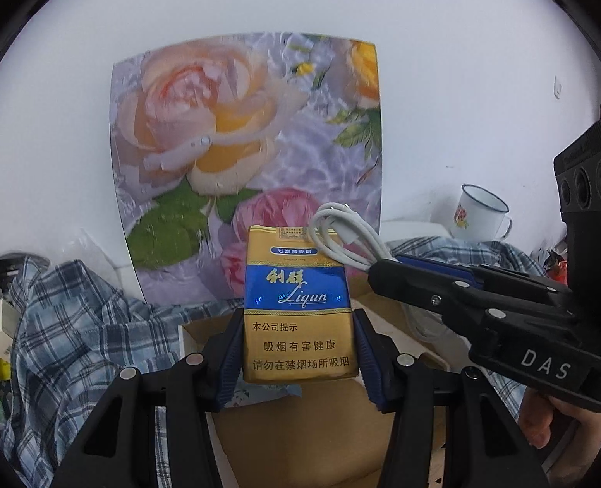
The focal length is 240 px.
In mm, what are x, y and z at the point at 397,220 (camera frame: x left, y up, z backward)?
(-185, 46, -431)

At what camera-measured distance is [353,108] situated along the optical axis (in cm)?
21.7

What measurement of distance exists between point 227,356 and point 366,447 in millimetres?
159

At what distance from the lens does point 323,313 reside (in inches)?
4.29

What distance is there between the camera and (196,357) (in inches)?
2.88

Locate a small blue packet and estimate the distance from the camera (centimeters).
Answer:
(261, 394), 15.9 centimeters

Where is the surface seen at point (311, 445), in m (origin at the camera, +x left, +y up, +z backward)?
(-0.009, -0.159, -0.140)

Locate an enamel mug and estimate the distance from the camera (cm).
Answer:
(480, 218), 31.9 cm

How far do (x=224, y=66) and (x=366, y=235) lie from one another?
8.06 inches

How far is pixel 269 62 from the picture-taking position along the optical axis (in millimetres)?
182

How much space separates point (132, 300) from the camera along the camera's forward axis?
0.766ft

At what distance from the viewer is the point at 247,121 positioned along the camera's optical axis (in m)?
0.20

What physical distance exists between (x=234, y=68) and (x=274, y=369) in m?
0.24

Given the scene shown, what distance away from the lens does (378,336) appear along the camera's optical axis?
0.09 metres

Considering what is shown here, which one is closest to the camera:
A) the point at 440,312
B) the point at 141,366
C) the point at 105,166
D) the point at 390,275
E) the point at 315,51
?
the point at 440,312

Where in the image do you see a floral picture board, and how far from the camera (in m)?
[246, 146], 0.209 m

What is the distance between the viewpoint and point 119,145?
174 millimetres

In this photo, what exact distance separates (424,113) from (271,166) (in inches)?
11.18

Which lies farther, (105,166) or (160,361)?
(105,166)

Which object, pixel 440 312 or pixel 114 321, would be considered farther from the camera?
pixel 114 321
